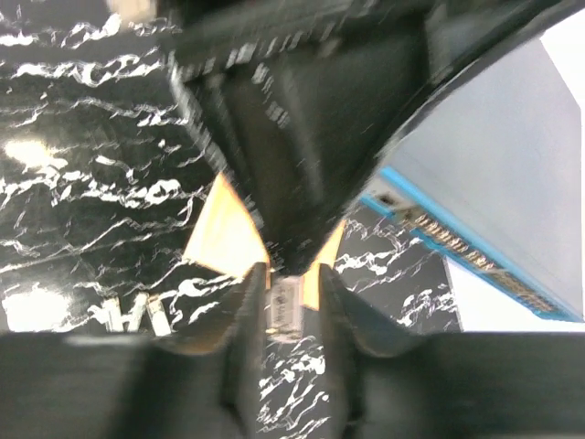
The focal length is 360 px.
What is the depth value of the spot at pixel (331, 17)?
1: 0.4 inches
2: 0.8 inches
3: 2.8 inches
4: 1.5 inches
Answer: 3
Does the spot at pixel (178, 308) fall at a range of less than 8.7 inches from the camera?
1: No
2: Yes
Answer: 1
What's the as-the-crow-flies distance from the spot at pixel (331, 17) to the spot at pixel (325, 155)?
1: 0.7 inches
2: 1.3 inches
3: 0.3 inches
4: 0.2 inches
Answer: 2
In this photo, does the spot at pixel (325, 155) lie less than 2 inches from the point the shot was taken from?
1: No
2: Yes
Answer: 1
